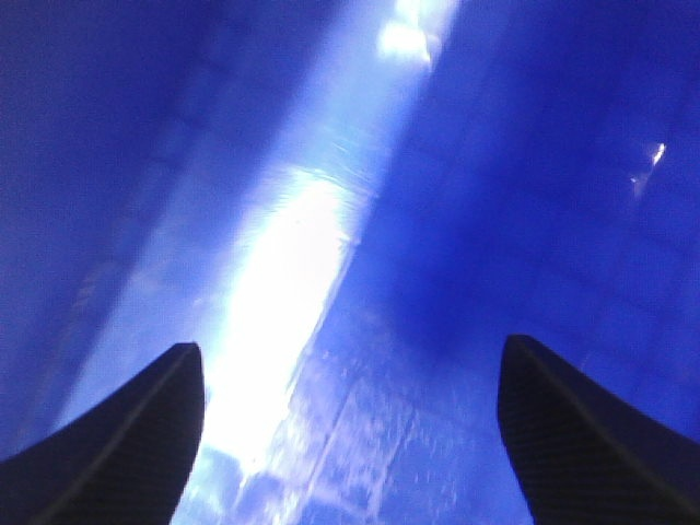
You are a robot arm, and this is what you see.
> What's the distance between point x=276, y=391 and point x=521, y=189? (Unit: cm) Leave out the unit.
17.4
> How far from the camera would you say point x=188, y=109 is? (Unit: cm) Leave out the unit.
31.2
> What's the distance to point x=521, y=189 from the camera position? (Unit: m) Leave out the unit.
0.301
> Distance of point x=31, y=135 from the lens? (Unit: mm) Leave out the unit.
222
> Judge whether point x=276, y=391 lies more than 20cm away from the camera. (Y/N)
Y
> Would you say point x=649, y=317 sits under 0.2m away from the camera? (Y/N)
N
